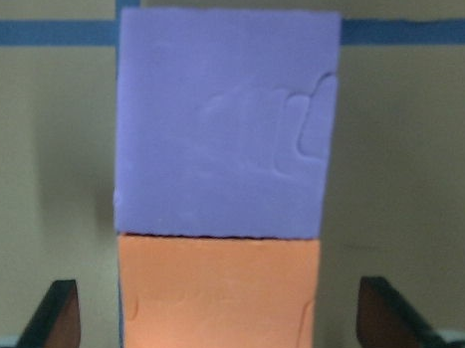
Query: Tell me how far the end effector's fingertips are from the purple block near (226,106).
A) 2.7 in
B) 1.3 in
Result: A
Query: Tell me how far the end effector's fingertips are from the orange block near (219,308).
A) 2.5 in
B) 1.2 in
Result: B
